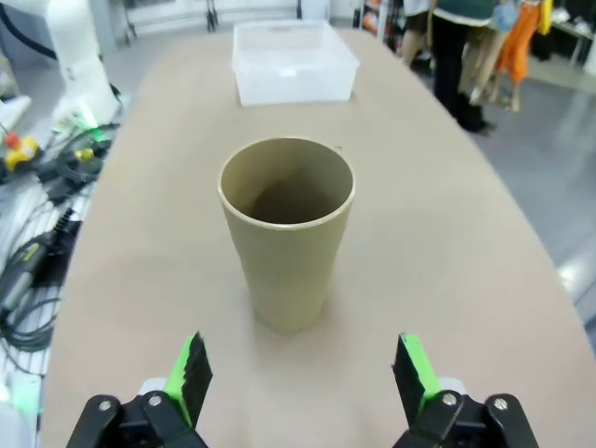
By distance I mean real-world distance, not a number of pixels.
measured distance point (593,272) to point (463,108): 1.337 m
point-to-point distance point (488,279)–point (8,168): 1.014 m
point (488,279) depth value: 0.343 m
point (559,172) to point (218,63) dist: 2.313 m
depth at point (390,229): 0.390 m
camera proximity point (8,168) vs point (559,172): point (8,168)
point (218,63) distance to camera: 0.699 m
